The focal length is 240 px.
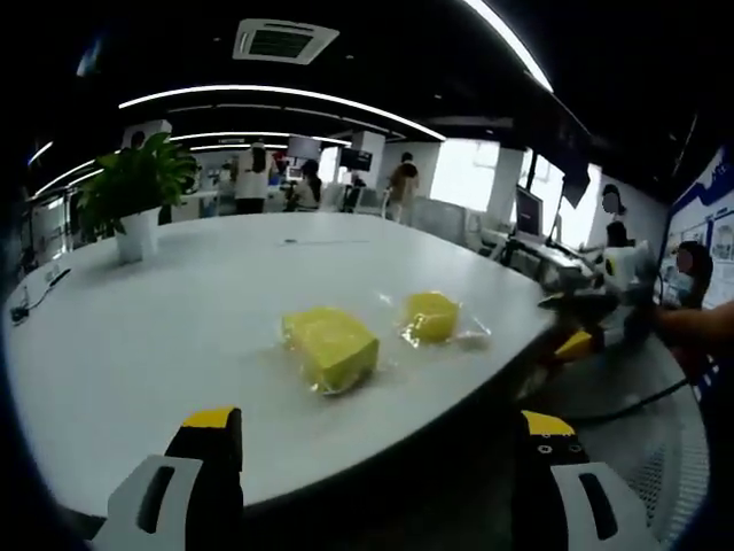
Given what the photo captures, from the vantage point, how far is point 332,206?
2.874 m

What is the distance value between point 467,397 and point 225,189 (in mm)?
3296

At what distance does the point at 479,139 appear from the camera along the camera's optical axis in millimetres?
4248

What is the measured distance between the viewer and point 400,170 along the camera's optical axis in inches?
132.44

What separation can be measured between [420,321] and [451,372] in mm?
77

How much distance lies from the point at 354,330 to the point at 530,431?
19.4cm

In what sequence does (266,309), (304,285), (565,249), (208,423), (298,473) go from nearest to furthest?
(208,423) < (298,473) < (266,309) < (304,285) < (565,249)

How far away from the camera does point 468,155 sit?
458.5cm

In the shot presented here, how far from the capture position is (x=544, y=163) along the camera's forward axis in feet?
11.017

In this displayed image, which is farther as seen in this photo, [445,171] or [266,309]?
[445,171]

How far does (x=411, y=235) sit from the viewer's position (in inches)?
38.65

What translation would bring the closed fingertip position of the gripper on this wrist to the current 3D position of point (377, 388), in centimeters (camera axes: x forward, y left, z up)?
(11.0, -0.1, -3.9)

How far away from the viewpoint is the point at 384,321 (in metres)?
0.351

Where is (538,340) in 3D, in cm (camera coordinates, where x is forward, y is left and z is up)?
(38.0, -29.6, -7.5)

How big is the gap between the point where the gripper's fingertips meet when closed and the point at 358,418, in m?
0.093

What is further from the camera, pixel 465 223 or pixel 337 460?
pixel 465 223

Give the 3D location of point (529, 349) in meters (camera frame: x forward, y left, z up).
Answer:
(0.350, -0.253, -0.083)

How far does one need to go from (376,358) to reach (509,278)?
0.634 m

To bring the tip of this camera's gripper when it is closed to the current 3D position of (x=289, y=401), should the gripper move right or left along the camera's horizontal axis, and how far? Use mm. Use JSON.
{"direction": "left", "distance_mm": 80}

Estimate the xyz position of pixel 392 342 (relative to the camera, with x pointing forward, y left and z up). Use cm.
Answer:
(31.0, -1.7, -5.5)

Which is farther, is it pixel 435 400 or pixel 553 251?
pixel 553 251

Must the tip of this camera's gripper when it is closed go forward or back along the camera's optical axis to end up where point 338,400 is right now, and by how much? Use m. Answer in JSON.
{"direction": "forward", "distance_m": 0.088}

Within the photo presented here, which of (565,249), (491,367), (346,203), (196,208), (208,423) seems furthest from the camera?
(346,203)

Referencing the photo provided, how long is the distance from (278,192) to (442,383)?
10.905 ft

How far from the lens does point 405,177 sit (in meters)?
3.365

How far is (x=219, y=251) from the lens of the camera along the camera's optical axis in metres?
0.502

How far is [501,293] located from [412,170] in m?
3.433
